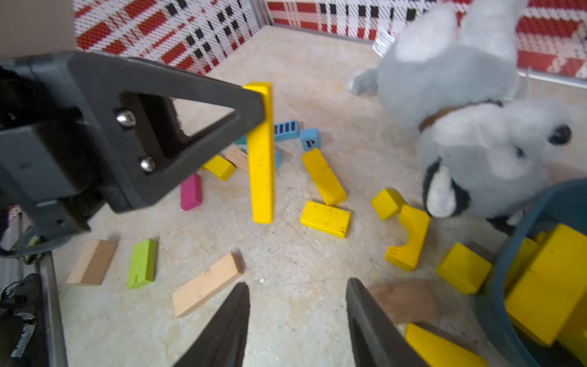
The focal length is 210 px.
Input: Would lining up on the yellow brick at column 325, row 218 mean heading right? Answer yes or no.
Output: Yes
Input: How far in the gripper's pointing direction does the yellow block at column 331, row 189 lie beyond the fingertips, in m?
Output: Approximately 0.187 m
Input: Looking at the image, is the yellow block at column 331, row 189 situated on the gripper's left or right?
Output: Right
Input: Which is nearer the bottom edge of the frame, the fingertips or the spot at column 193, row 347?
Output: The spot at column 193, row 347
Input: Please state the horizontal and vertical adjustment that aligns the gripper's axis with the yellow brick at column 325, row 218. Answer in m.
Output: Right by 0.036 m / down by 0.071 m
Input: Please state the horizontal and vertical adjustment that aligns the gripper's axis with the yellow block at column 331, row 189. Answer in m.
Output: Right by 0.047 m / down by 0.049 m
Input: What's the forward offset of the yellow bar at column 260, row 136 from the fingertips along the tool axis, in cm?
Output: Approximately 6.3 cm
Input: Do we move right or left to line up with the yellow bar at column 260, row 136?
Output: Left
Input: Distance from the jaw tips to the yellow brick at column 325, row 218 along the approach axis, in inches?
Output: Approximately 6.1 in
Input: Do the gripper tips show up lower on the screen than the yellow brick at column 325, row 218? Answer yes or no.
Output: Yes
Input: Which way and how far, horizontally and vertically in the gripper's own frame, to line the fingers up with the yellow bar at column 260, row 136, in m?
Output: Left by 0.023 m / up by 0.053 m
